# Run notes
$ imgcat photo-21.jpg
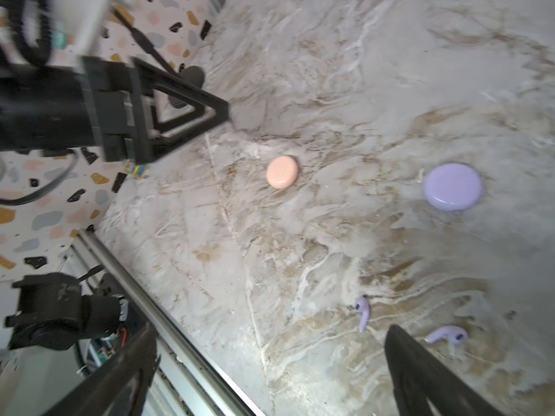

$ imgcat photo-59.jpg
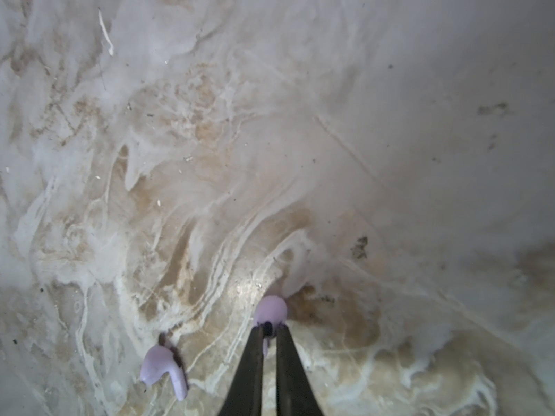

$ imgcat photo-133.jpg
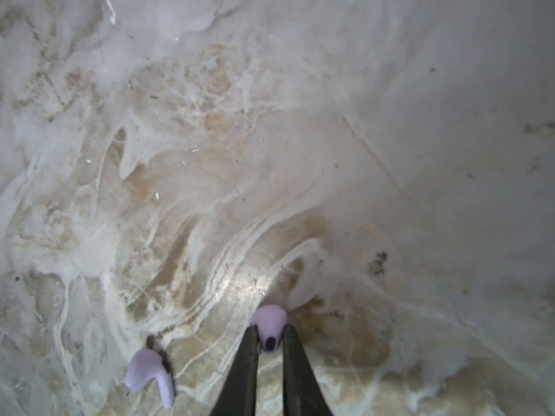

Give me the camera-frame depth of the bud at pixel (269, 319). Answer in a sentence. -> Seen from the camera, the bud at pixel (269, 319) lies at a depth of 0.10 meters.
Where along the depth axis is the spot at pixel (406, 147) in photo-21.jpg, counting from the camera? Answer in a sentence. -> From the lens, the spot at pixel (406, 147) in photo-21.jpg is about 0.30 meters away.
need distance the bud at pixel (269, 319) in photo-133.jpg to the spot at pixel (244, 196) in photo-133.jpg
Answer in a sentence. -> As the crow flies, the bud at pixel (269, 319) in photo-133.jpg to the spot at pixel (244, 196) in photo-133.jpg is 0.05 meters.
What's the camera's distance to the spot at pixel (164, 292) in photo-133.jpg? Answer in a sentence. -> Judging by eye, the spot at pixel (164, 292) in photo-133.jpg is 0.11 meters from the camera.
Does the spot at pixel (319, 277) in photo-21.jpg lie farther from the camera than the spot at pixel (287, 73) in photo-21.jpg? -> No.
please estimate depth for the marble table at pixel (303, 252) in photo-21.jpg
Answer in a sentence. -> The marble table at pixel (303, 252) in photo-21.jpg is at a depth of 0.31 meters.
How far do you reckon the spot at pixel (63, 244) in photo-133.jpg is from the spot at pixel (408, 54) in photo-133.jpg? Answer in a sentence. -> Measured point to point, the spot at pixel (63, 244) in photo-133.jpg and the spot at pixel (408, 54) in photo-133.jpg are 0.18 meters apart.
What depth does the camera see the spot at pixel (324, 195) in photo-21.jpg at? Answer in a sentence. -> The estimated depth of the spot at pixel (324, 195) in photo-21.jpg from the camera is 0.32 meters.
